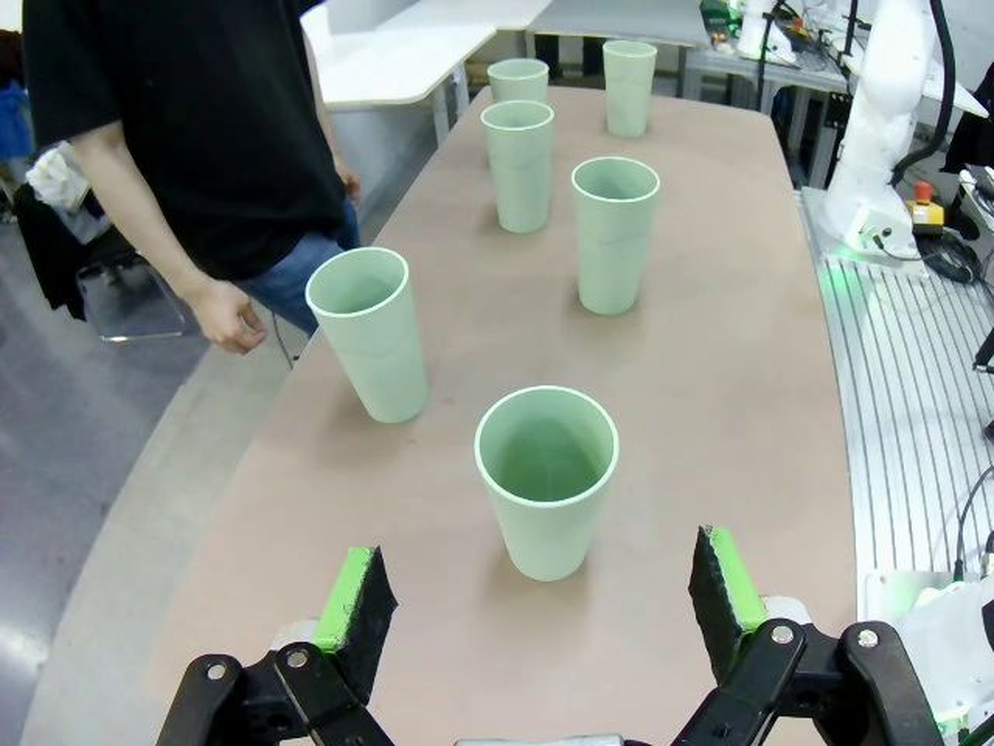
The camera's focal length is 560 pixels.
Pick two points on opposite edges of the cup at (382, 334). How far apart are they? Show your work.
Actual span ≈ 7.6 cm
Edges: (329, 343), (416, 329)
Span in the image = √((416 - 329)² + (343 - 329)²) = 88 px
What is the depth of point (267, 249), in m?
0.758
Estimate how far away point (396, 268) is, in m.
0.476
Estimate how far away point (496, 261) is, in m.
0.711
